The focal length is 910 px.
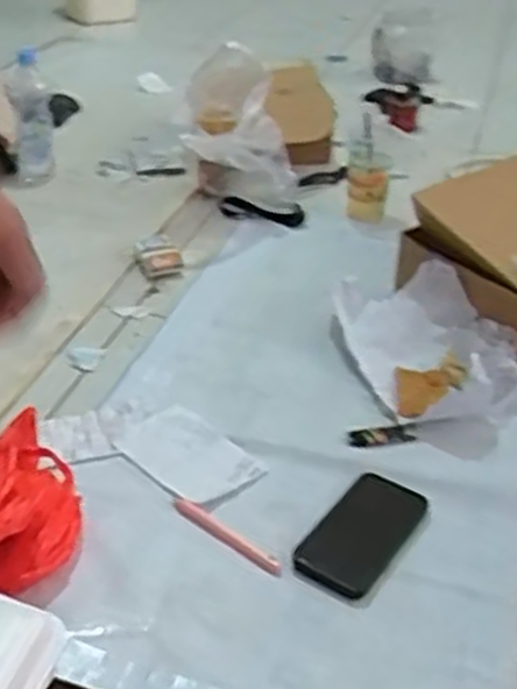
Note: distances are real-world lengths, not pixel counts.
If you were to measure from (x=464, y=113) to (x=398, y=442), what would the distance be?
107.9cm

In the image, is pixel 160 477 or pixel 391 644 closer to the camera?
pixel 391 644

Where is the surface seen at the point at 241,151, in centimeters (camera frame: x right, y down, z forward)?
(-2.7, -30.4, 142.3)

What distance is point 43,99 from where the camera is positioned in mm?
1700

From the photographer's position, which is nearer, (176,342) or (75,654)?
(75,654)

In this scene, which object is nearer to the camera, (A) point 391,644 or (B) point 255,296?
(A) point 391,644

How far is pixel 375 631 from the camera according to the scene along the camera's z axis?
2.768 feet

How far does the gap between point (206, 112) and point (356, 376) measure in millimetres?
619

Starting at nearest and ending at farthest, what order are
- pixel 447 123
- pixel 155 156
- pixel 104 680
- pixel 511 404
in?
pixel 104 680
pixel 511 404
pixel 155 156
pixel 447 123

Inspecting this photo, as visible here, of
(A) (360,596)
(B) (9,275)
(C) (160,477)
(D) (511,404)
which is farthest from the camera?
(D) (511,404)

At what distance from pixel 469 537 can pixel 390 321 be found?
345mm

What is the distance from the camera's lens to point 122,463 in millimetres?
1014

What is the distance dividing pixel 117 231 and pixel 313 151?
1.638 feet

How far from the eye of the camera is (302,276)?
1.340m

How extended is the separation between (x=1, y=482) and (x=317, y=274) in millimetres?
638

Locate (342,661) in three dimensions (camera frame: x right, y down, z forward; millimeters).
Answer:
(71, 273, 814)

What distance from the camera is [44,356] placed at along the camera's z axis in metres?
1.171

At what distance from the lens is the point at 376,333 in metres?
1.193

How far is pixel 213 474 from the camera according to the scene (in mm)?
1002

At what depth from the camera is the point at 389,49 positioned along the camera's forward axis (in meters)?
2.113

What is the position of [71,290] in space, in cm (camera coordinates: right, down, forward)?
(-27.6, -8.0, 132.9)

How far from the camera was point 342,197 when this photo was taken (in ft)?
5.174

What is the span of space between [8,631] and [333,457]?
17.75 inches
